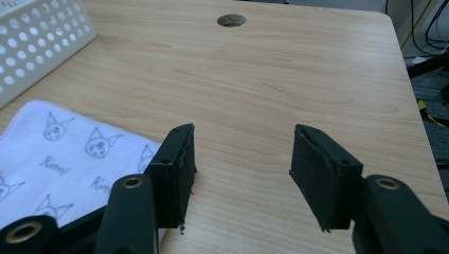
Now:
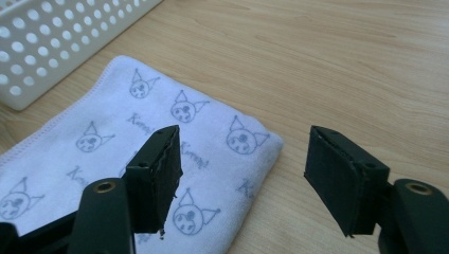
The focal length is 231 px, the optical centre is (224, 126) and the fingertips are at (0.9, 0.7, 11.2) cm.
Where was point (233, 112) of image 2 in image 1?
[144, 142]
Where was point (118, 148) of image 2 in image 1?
[28, 195]
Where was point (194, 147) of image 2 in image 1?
[107, 180]
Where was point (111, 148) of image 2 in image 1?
[20, 196]
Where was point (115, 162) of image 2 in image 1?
[24, 210]
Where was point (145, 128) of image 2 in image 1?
[60, 169]
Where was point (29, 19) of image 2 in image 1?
out of view
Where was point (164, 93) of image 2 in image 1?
[79, 133]
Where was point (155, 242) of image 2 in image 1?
out of view
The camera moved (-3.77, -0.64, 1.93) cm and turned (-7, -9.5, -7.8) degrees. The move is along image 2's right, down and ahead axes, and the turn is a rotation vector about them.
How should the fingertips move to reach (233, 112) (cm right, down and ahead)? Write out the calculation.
Same point in image 1: (144, 142)
Lens distortion: small
Corrected for the turn = (144, 142) rotated by (7, 9.5, 7.8) degrees = (185, 106)
Shift in x = 185 − 233 = -48 px
Pixels from centre = 185 − 224 = -39 px
Depth = (focal length × move right − pixels from centre × move ahead) / shift = (231 × (-3.77) − (-39) × 1.93) / (-48) = (-870.87 − (-75.27)) / (-48) = -795.6 / (-48) = 16.6 cm
Right of the camera = (x − centre x) × depth / focal length = (233 − 224) × 16.6 / 231 = 0.6 cm
Down from the camera = (y − centre y) × depth / focal length = (112 − 126) × 16.6 / 231 = -1.0 cm
From the fingertips = (right, down, depth) − fingertips = (0.6, -1.0, 16.6) − (0.9, 0.7, 11.2) = (-0.3, -1.7, 5.4) cm
Would closing now pinch that exact spot? no
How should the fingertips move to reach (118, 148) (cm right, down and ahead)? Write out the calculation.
Same point in image 1: (28, 195)
Lens distortion: small
Corrected for the turn = (28, 195) rotated by (7, 9.5, 7.8) degrees = (85, 138)
Shift in x = 85 − 118 = -33 px
Pixels from centre = 85 − 224 = -139 px
Depth = (focal length × move right − pixels from centre × move ahead) / shift = (231 × (-3.77) − (-139) × 1.93) / (-33) = (-870.87 − (-268.27)) / (-33) = -602.6 / (-33) = 18.3 cm
Right of the camera = (x − centre x) × depth / focal length = (118 − 224) × 18.3 / 231 = -8.4 cm
Down from the camera = (y − centre y) × depth / focal length = (148 − 126) × 18.3 / 231 = 1.7 cm
From the fingertips = (right, down, depth) − fingertips = (-8.4, 1.7, 18.3) − (0.9, 0.7, 11.2) = (-9.3, 1.0, 7.1) cm
Would closing now pinch that exact spot? no
